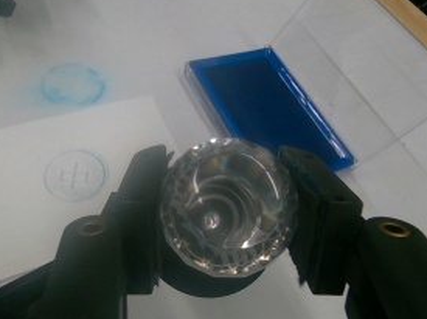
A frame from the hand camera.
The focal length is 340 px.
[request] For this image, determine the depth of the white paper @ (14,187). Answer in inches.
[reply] It's 8 inches away.
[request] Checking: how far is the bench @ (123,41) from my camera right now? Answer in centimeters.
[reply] Its depth is about 30 centimeters.
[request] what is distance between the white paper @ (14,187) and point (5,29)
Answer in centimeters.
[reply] roughly 15 centimeters
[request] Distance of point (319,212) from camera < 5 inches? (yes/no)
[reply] Yes.
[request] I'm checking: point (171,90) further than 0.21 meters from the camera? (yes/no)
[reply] Yes.
